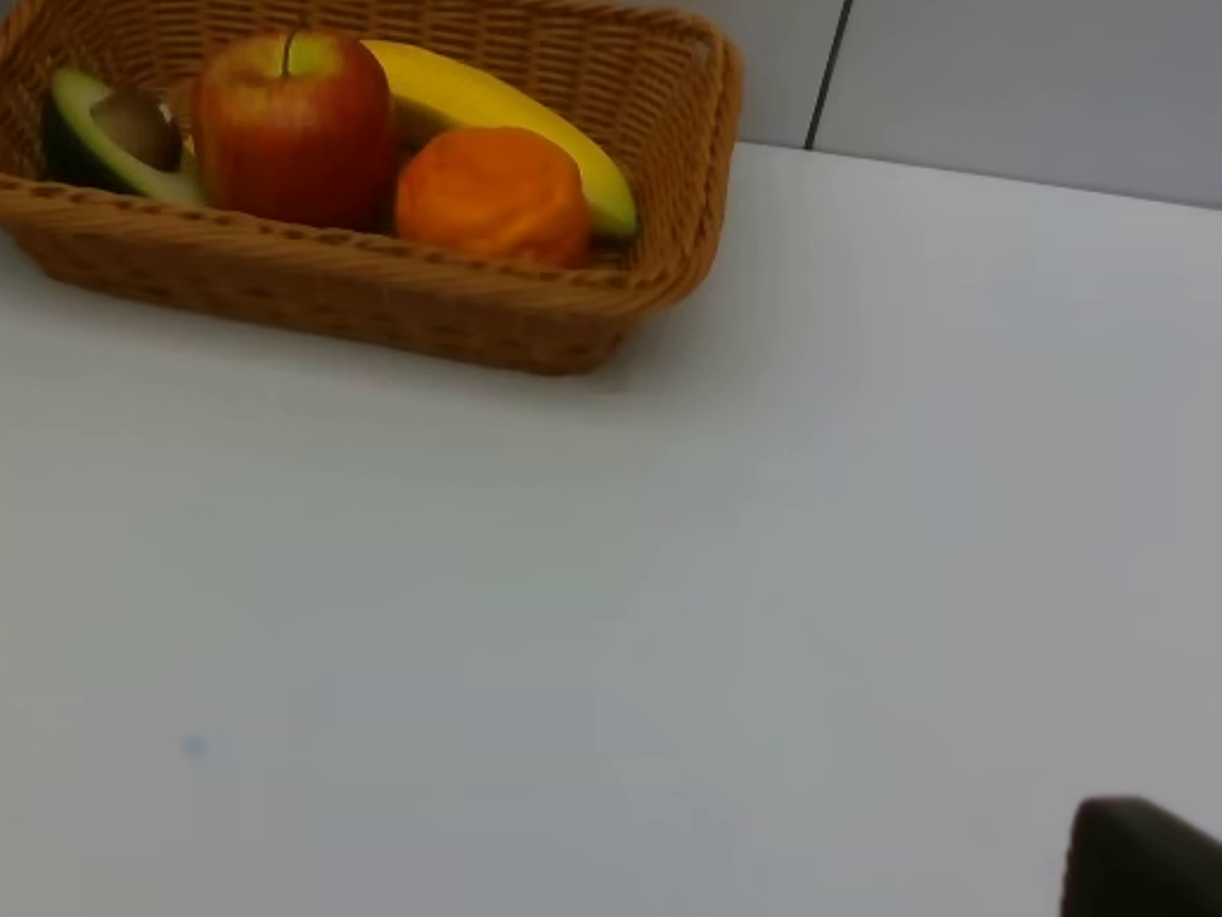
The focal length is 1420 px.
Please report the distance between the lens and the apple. 21 inches
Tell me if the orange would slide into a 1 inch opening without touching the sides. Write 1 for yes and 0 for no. 0
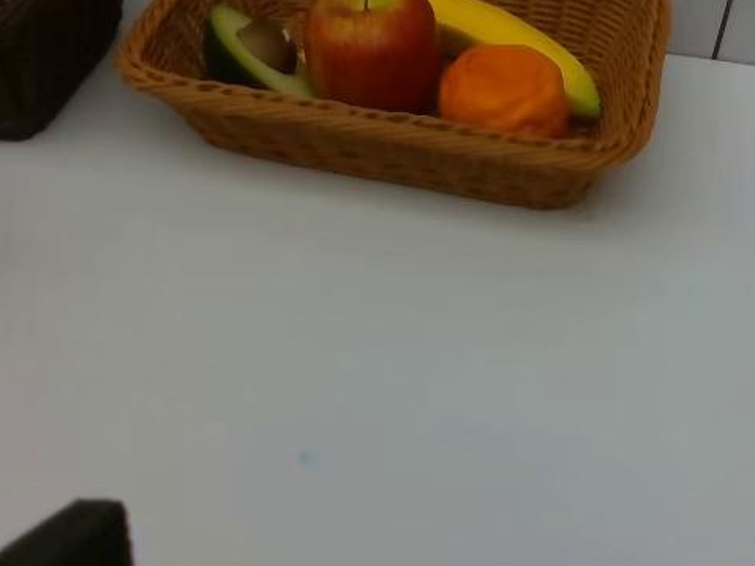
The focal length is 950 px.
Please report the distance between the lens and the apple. 21 inches
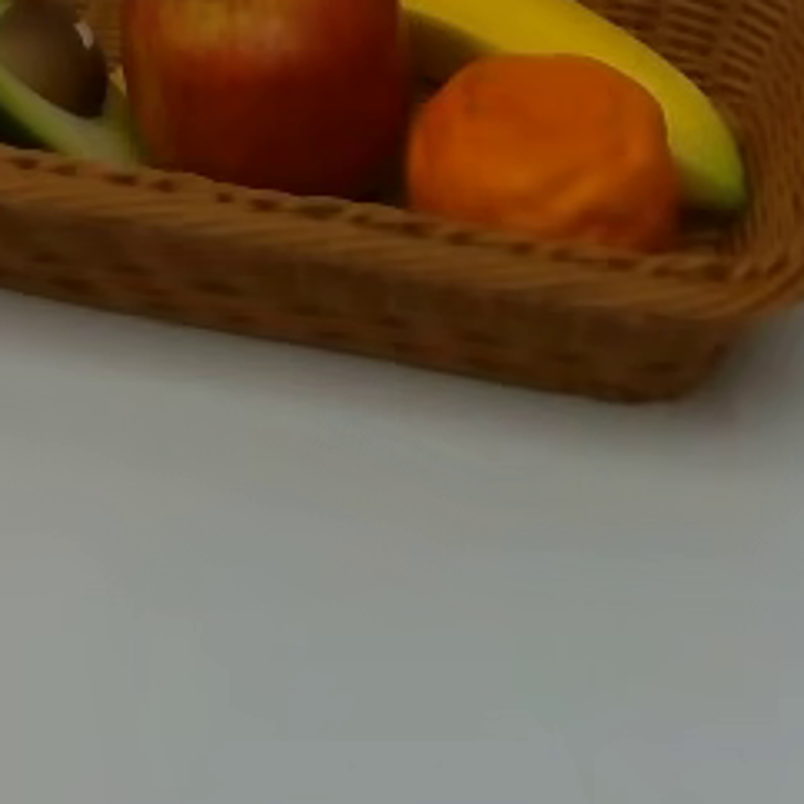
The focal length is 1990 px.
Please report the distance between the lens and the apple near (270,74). 21 inches
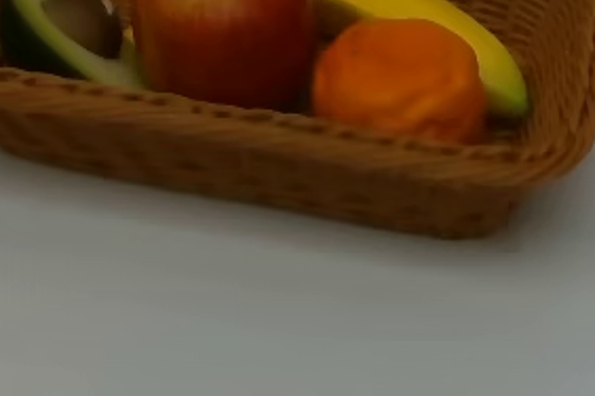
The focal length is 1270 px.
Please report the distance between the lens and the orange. 21 inches
